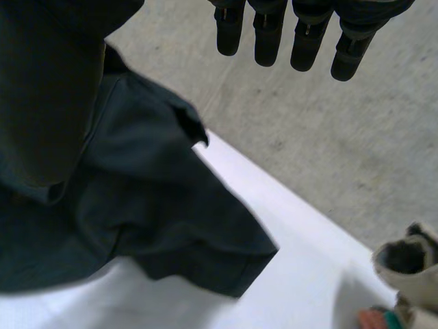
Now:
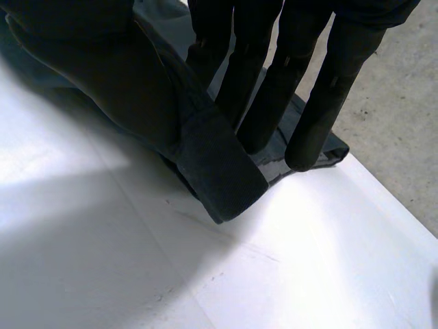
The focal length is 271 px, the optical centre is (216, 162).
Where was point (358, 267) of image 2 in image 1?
[267, 298]
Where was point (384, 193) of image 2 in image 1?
[305, 211]
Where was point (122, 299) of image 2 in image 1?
out of view
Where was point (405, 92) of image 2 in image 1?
[305, 123]
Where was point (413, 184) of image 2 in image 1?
[328, 196]
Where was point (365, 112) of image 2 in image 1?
[279, 143]
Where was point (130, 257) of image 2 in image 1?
out of view
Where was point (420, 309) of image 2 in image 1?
[322, 316]
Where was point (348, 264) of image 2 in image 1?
[258, 299]
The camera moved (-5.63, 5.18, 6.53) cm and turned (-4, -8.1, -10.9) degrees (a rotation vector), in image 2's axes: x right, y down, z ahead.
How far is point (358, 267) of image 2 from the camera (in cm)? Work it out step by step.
Match in image 1: (267, 298)
Lens distortion: small
With the camera's turn undone = (267, 298) rotated by (4, 8.1, 10.9) degrees = (280, 289)
Shift in x = 280 - 358 = -78 px
Pixels from centre = 280 - 216 = 64 px
Depth = (focal length * move right - pixels from centre * move ahead) / shift = (271 * (-5.63) - 64 * 6.53) / (-78) = (-1525.73 - 417.92) / (-78) = -1943.65 / (-78) = 24.9 cm
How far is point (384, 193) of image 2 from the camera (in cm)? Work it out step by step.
Match in image 1: (305, 211)
Lens distortion: small
With the camera's turn undone = (305, 211) rotated by (4, 8.1, 10.9) degrees = (338, 214)
Shift in x = 338 - 384 = -46 px
Pixels from centre = 338 - 216 = 122 px
Depth = (focal length * move right - pixels from centre * move ahead) / shift = (271 * (-5.63) - 122 * 6.53) / (-46) = (-1525.73 - 796.66) / (-46) = -2322.39 / (-46) = 50.5 cm
